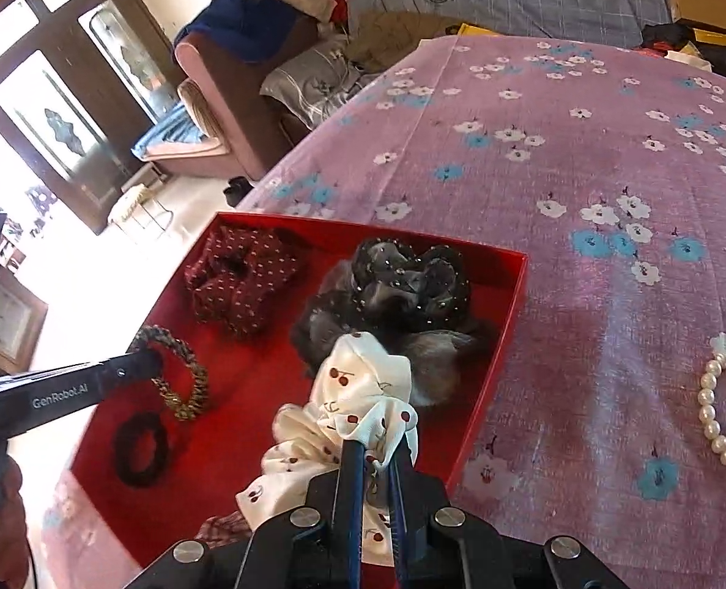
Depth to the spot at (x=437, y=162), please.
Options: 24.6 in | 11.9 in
11.9 in
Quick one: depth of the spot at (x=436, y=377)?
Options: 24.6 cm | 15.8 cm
15.8 cm
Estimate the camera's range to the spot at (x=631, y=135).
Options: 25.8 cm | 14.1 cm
25.8 cm
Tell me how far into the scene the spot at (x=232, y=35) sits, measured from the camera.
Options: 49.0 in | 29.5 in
49.0 in
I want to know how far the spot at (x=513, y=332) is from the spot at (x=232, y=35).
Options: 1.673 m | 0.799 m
1.673 m
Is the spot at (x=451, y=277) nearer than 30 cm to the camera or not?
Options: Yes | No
Yes
